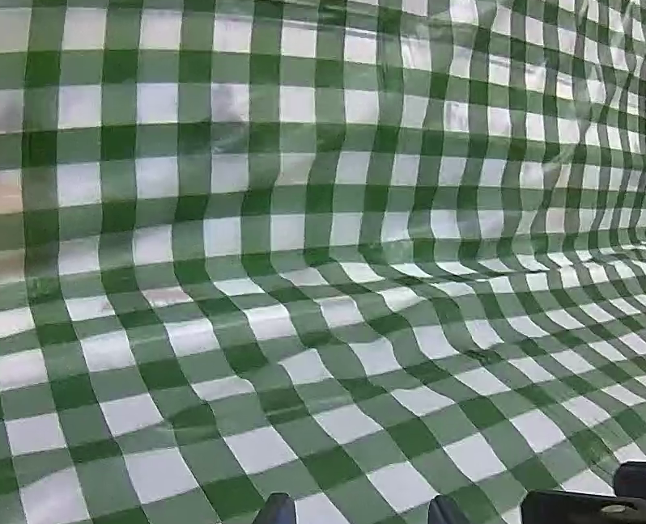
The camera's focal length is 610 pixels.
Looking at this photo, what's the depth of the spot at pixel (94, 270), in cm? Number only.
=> 45.2
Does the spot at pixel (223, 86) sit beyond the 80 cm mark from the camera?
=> Nope.
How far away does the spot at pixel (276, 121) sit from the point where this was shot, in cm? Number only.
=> 50.3
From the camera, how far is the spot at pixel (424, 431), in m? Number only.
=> 0.366
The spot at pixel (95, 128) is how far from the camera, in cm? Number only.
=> 42.3
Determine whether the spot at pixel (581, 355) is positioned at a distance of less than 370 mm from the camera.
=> Nope.
